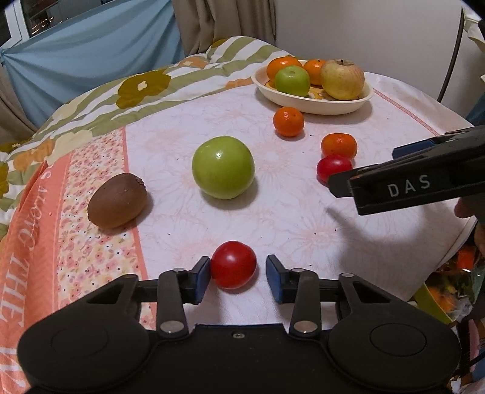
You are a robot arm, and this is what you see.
- Which would a vertical shutter slit moving right-to-left across the frame expose last, the green apple seen at (223, 163) or the yellowish apple seen at (342, 78)?
- The green apple.
- In a mirrored copy of the camera image, which side of the green apple seen at (223, 163) would the yellowish apple seen at (342, 78) appear on: right or left?
- Left.
